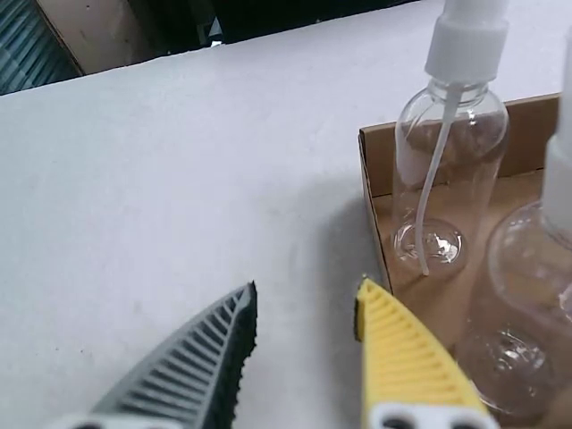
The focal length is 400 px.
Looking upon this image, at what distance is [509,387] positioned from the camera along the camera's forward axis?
0.211 meters

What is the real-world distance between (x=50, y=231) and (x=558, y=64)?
0.501 m

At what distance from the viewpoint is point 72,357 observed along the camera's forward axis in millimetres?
285

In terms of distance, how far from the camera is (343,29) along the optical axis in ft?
1.660

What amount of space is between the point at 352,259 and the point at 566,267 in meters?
0.157

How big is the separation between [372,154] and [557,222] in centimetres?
16.6

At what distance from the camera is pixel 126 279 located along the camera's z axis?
1.054 ft

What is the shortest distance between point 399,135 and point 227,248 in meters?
0.169

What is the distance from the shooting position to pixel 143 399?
85 mm

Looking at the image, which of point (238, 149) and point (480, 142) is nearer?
point (480, 142)

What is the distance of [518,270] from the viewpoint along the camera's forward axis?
156mm

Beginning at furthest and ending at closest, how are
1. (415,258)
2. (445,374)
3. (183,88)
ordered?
(183,88), (415,258), (445,374)

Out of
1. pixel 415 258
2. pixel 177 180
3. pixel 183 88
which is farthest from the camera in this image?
pixel 183 88

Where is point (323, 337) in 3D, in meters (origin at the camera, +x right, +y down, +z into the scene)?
(0.024, 0.077, 0.259)

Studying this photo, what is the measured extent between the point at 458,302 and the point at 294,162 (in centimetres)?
18.4

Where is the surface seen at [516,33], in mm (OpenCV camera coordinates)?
(241, -192, 424)

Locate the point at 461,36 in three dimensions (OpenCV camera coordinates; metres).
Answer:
(0.065, -0.067, 0.150)

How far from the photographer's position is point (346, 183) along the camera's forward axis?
0.340 meters

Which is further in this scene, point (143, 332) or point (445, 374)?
point (143, 332)

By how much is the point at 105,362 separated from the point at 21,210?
22.0cm

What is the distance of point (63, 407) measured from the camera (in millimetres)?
263

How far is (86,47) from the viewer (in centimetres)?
138.1

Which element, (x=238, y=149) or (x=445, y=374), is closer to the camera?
(x=445, y=374)
